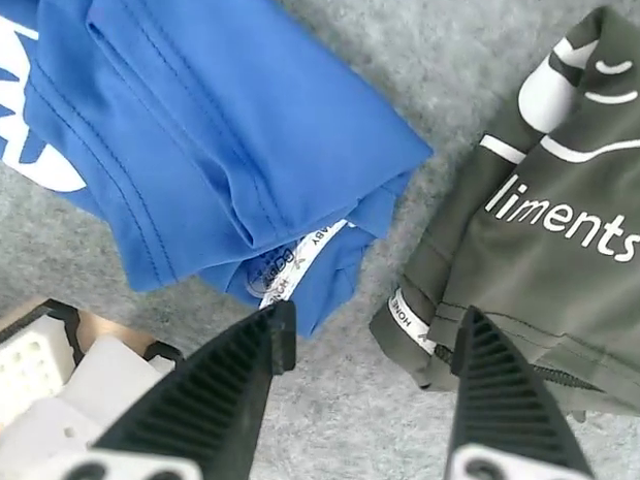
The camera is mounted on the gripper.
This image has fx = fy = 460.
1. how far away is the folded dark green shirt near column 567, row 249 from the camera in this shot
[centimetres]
21.1 cm
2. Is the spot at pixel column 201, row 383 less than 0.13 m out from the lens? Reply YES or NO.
YES
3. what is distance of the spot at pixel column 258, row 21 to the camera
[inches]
6.5 in
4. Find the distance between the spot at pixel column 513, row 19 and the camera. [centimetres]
18.9 cm
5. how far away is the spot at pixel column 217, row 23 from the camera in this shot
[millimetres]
163 mm
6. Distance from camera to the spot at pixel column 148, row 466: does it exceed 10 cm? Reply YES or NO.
NO
